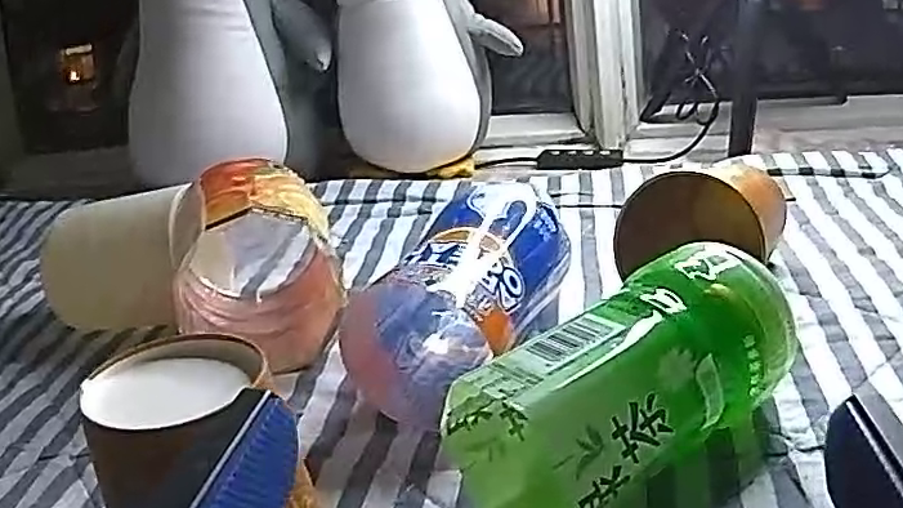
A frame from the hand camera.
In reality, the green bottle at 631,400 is 0.056 m wide.
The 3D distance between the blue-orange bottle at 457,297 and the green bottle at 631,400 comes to 0.082 m.
